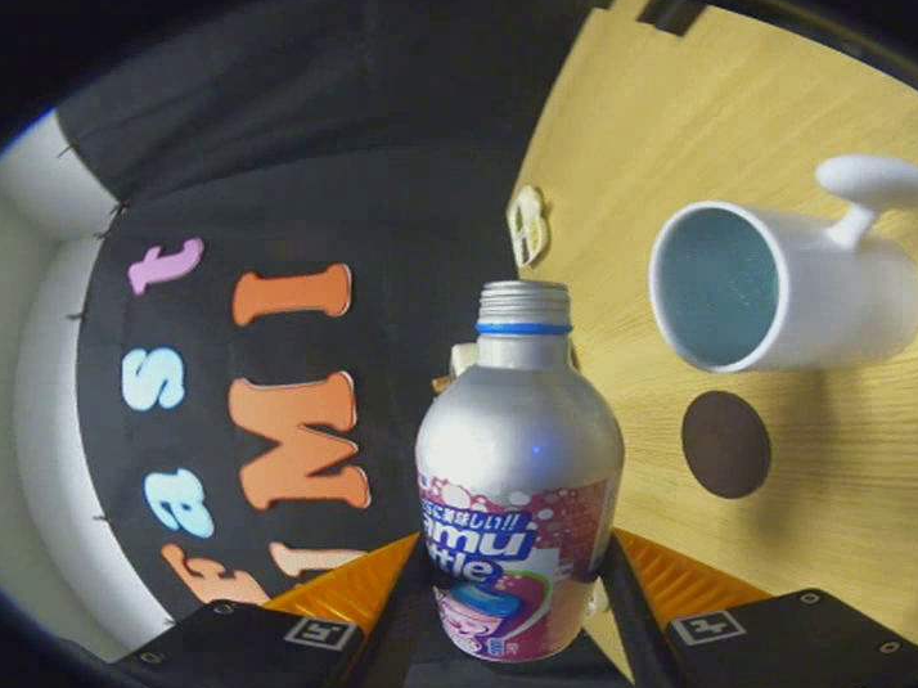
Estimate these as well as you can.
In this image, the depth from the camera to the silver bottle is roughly 10.1 centimeters.
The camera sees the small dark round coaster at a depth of 24.6 centimeters.
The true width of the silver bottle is 5.7 centimeters.
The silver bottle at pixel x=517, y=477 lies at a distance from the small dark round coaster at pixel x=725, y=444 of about 20.5 centimeters.
